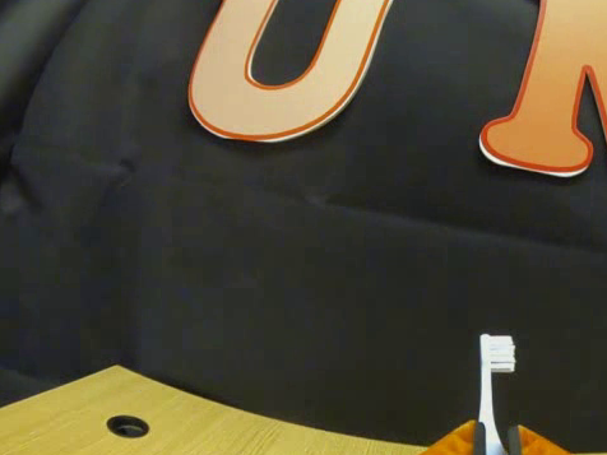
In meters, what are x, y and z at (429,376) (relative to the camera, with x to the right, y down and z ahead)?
(0.132, 0.195, 0.423)

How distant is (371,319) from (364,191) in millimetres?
159

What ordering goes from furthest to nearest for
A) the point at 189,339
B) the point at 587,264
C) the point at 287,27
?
the point at 189,339
the point at 287,27
the point at 587,264

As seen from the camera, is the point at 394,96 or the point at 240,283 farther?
the point at 240,283

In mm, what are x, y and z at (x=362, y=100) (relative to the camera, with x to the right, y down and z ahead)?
(56, -158, 430)

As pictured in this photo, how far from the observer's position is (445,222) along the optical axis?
0.404 m

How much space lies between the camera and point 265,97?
47.2 centimetres

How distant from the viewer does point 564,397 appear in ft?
1.205

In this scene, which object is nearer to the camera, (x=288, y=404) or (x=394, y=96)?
(x=394, y=96)

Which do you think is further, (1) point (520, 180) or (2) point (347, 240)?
(2) point (347, 240)

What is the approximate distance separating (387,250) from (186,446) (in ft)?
1.191

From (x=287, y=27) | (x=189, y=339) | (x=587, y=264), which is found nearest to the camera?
(x=587, y=264)

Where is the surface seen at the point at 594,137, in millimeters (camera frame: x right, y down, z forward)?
(295, -118, 339)

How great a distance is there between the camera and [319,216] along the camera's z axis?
45.3 centimetres

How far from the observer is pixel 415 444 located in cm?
43.8

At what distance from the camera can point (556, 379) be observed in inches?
14.55

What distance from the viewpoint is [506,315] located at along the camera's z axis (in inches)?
15.21

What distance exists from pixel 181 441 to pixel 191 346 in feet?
0.493

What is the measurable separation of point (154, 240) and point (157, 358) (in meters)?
0.193

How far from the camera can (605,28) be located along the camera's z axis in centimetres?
32.3

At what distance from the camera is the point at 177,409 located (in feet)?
1.658

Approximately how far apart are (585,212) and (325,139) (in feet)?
0.981

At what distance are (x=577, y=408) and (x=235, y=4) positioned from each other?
75.1 cm
